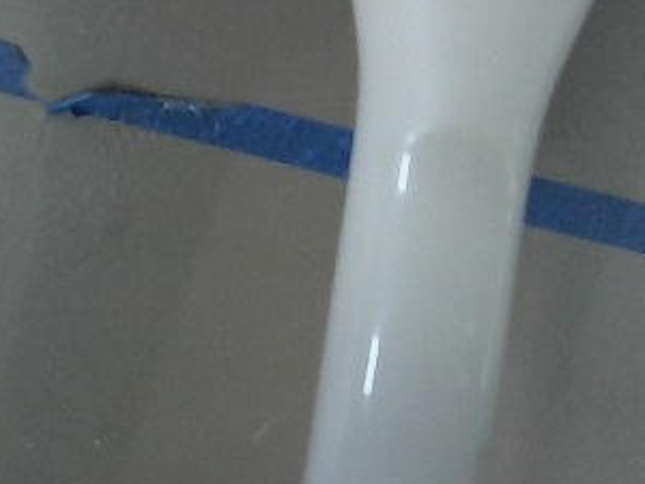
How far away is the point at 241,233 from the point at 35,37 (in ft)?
0.173

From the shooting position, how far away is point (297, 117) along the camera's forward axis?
18.2 centimetres

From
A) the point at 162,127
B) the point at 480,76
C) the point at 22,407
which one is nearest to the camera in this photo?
the point at 480,76

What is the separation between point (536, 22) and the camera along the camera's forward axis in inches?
4.65

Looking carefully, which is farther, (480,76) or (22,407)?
(22,407)

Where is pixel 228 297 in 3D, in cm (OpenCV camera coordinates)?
(-1.9, 1.1, 19.9)

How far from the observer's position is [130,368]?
0.205 m

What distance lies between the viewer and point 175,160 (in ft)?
0.610

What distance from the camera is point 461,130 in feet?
0.393

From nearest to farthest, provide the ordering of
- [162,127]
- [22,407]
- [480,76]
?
[480,76]
[162,127]
[22,407]

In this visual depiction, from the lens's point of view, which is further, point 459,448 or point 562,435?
point 562,435

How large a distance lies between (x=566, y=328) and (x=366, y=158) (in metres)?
0.090

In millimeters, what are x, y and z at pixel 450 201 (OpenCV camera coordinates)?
(15, -5, 120)

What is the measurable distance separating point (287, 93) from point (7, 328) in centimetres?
7.5

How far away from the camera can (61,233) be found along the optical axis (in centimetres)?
19.3

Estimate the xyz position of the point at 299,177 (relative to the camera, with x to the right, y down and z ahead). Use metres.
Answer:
(-0.004, -0.012, 0.187)

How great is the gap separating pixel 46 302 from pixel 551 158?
102 mm

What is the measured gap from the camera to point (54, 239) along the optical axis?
0.193 m

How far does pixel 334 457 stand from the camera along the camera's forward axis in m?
0.128

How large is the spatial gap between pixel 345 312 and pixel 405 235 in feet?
0.045

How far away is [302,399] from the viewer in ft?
0.683

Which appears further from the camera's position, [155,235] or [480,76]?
[155,235]
